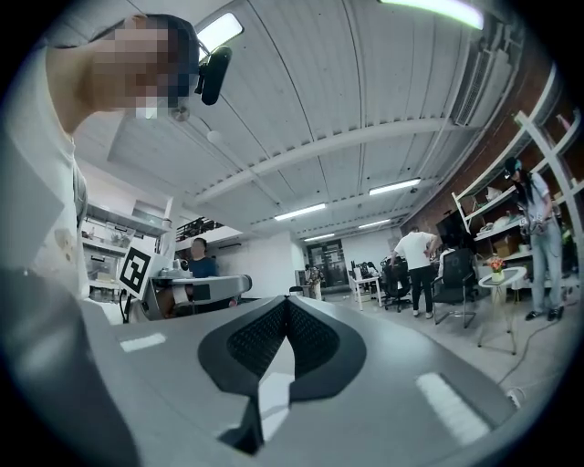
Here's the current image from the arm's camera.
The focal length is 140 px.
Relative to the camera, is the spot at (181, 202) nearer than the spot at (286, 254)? yes
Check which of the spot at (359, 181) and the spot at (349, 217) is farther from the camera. the spot at (349, 217)
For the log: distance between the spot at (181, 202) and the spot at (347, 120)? about 3.16 metres
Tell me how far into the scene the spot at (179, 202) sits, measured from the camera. about 2.24 metres
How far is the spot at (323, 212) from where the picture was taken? about 4.22 metres
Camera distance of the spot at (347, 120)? about 1.50 metres
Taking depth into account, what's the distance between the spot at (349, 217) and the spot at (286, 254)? about 2.71 metres
